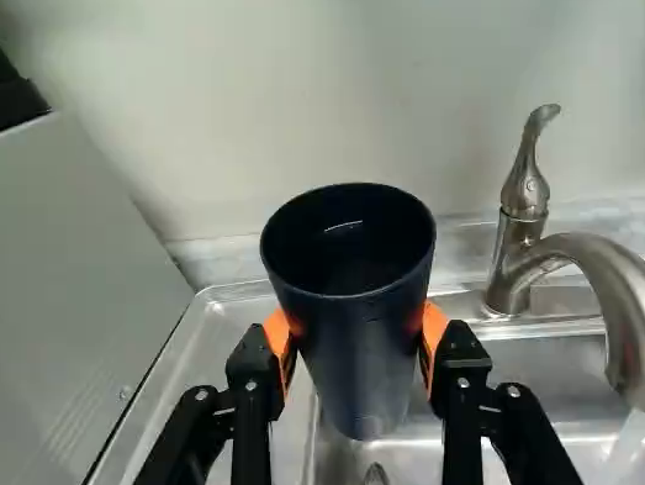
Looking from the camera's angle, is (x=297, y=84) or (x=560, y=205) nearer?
(x=297, y=84)

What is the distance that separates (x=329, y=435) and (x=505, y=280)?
0.922 ft

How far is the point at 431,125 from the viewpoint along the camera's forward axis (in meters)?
0.365

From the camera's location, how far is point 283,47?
13.27 inches

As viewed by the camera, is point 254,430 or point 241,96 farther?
point 241,96

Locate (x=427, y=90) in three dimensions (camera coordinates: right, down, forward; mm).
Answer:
(124, -179, 343)

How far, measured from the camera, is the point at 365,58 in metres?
0.333

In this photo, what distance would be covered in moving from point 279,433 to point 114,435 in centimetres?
19.3

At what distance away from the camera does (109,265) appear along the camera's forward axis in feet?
1.232

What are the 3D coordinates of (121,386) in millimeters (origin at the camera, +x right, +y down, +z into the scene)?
(-237, 172, 366)

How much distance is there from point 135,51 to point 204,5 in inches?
3.83

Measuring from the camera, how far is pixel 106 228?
14.87 inches

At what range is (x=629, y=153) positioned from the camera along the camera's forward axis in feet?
1.138

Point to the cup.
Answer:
(361, 332)

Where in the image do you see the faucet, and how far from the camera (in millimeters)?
(639,320), 142 millimeters

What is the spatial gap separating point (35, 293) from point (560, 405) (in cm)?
64.6

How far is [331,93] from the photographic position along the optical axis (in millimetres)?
358

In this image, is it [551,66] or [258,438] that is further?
[551,66]

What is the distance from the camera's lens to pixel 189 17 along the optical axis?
33.1 centimetres
